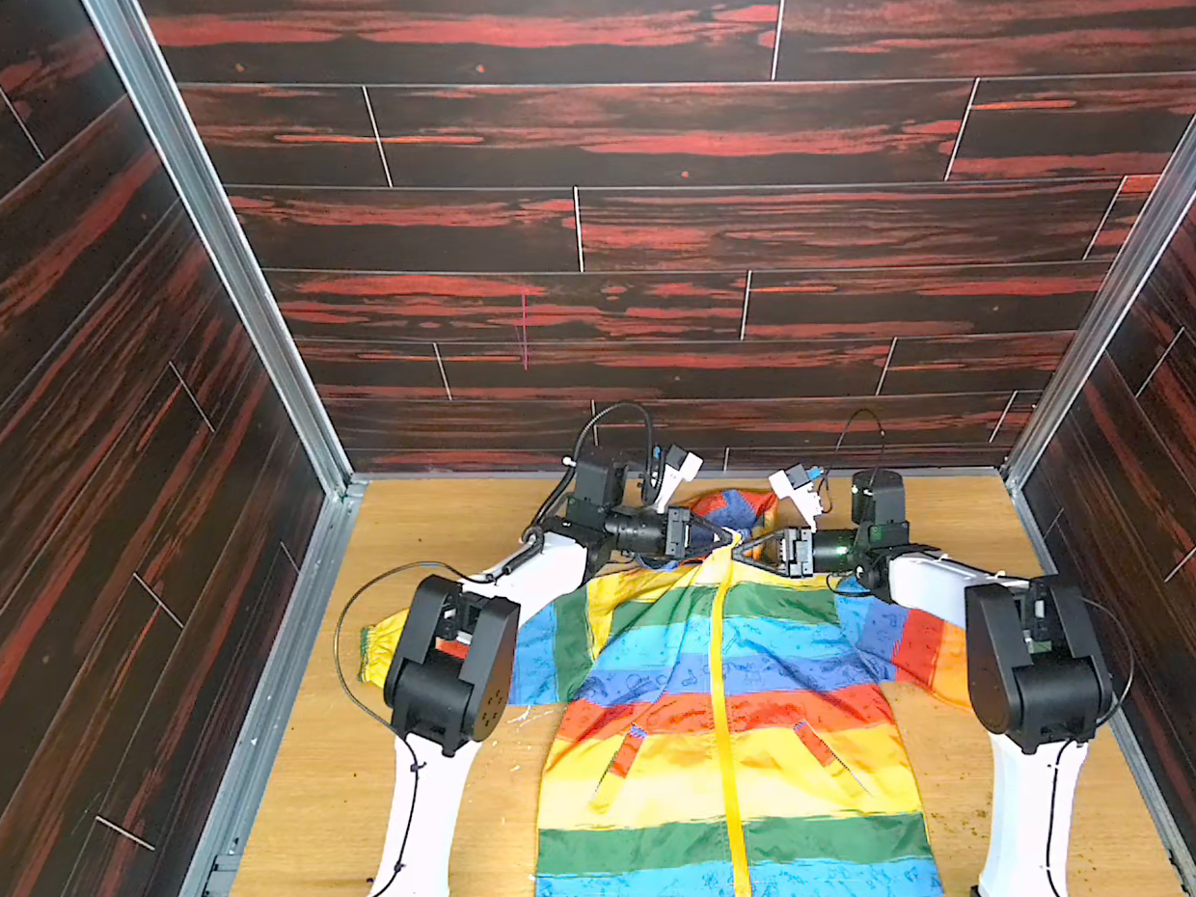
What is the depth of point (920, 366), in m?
1.075
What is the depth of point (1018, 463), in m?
1.219
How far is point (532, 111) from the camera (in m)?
0.802
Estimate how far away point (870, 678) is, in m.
0.964
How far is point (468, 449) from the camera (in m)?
1.226
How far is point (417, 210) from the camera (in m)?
0.893
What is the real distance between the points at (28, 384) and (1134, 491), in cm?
126.2
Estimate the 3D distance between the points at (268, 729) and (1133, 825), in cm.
111.3
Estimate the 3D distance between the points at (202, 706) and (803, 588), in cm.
81.4
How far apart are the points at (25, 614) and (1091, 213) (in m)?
1.259
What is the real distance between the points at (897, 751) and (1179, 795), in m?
0.355
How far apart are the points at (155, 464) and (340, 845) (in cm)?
49.3
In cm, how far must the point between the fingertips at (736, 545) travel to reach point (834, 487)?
14.5
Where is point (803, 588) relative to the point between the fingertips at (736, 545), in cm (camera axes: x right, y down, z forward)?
11.1, 6.3, 10.3
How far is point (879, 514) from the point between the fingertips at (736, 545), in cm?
18.0
